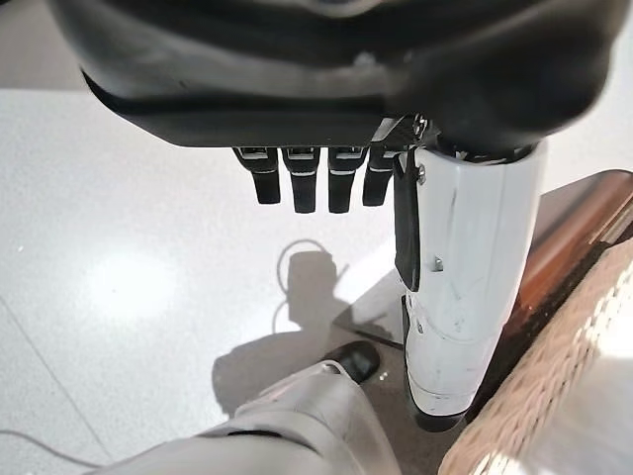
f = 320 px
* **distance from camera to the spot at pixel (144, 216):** 60.9 cm
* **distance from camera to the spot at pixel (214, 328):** 55.8 cm
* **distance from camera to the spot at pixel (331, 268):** 60.1 cm
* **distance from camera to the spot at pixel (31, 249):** 57.2 cm
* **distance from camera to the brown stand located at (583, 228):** 28.7 cm
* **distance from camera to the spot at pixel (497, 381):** 23.7 cm
